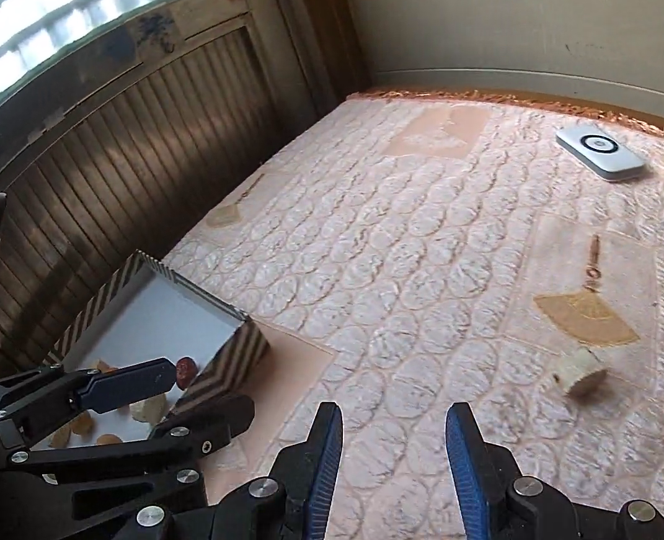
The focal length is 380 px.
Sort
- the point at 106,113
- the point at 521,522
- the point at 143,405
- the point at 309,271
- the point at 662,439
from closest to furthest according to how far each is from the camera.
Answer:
the point at 521,522, the point at 662,439, the point at 143,405, the point at 309,271, the point at 106,113

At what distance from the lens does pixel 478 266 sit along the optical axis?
26.6cm

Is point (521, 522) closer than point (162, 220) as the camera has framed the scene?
Yes

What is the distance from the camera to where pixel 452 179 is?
35.5cm

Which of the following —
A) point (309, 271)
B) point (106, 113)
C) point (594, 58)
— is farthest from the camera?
point (594, 58)

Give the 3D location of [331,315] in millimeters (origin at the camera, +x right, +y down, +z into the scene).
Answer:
(-1, 33, 277)

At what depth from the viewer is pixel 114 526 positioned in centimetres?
7.0

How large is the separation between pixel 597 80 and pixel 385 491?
2.292 feet

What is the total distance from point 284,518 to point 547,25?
2.399ft

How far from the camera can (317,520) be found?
0.235 ft

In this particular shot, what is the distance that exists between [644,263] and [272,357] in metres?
0.290

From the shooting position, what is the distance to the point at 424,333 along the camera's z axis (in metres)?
0.240

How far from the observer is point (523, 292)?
9.41 inches

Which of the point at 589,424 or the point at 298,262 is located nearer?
the point at 589,424

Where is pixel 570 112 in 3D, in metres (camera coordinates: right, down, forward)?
(0.301, -0.221, 0.403)

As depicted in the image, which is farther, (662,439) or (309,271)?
(309,271)

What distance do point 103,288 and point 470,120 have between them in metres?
0.474

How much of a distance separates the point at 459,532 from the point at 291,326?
0.184 m

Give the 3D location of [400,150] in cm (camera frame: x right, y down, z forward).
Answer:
(7.6, -14.1, 42.7)

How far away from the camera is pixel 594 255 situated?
238 mm

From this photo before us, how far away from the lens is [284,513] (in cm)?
7.1

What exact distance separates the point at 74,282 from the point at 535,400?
0.541 metres

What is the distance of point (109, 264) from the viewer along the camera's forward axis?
1.586 feet
